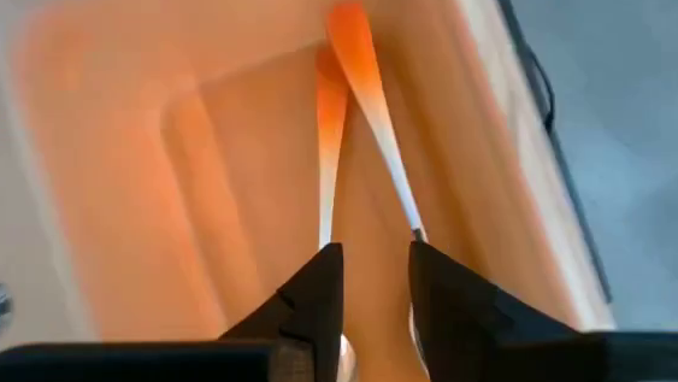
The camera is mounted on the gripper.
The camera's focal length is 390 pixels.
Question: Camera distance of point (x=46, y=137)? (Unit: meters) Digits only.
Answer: 0.182

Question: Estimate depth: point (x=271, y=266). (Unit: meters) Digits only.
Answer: 0.177

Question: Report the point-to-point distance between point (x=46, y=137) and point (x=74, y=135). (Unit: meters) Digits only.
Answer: 0.013

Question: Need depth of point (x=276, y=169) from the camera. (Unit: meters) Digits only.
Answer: 0.178

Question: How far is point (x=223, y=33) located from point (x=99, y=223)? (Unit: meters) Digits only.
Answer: 0.105

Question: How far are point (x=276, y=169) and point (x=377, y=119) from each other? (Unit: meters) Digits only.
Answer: 0.051

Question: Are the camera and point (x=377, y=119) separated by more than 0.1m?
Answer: yes

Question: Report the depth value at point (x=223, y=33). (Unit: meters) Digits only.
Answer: 0.181

